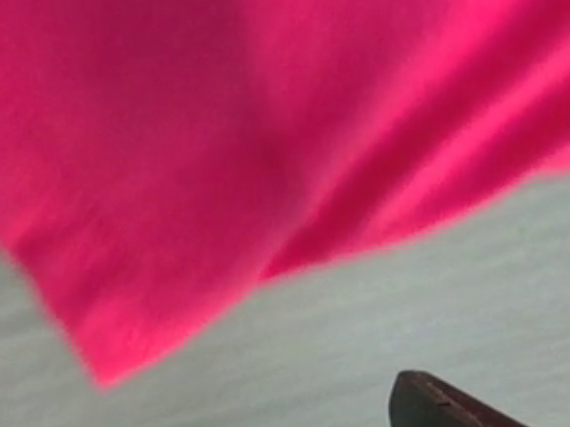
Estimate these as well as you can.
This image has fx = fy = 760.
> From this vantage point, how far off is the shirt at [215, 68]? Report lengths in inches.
Estimated at 4.9 inches.
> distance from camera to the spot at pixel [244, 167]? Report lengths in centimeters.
Looks like 13.9 centimeters.
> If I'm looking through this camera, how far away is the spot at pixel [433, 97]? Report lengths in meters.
The spot at pixel [433, 97] sits about 0.135 meters away.
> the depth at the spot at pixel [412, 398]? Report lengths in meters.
The depth is 0.136 meters.
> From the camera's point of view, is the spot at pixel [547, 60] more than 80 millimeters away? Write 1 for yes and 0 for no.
1
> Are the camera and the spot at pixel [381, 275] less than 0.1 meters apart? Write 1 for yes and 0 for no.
0
